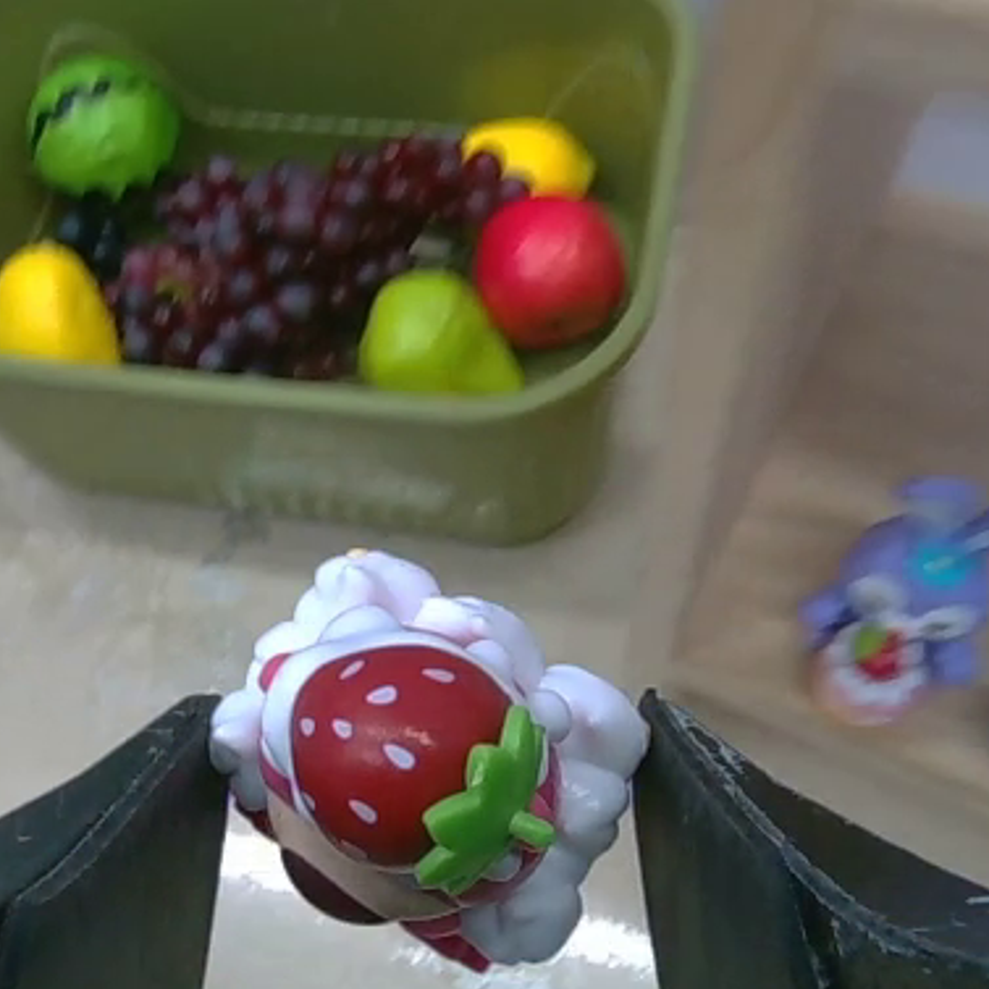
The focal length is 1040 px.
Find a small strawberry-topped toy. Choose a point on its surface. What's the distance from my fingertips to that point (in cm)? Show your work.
Where the fingertips would meet: pixel (431, 720), depth ≈ 14.9 cm
Small strawberry-topped toy: pixel (434, 775), depth ≈ 11.3 cm
Ahead = object depth - fingertip depth = 11.3 - 14.9 = -3.6 cm
Right of the fingertips ≈ 0.1 cm
Down from the fingertips ≈ 0.2 cm
Distance = √(ahead² + right² + down²) = √((-3.6)² + 0.1² + 0.2²) = 3.6 cm
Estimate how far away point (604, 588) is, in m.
0.543
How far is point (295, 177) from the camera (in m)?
0.530
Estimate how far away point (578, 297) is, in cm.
51.9
